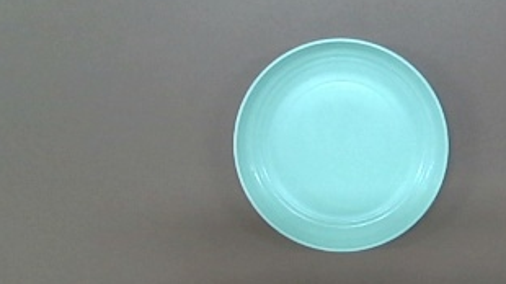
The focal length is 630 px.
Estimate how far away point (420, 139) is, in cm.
59.2
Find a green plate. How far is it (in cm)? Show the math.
Pixel: (340, 136)
Edge pixels: (234, 145), (448, 145)
Span in pixels = 448 − 234 = 214 px
Physical span ≈ 19.7 cm
Depth = focal length × physical span / span in pixels = 630 × 19.7 / 214 = 58.0 cm
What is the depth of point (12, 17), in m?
0.597
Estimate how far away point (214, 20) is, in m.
0.593
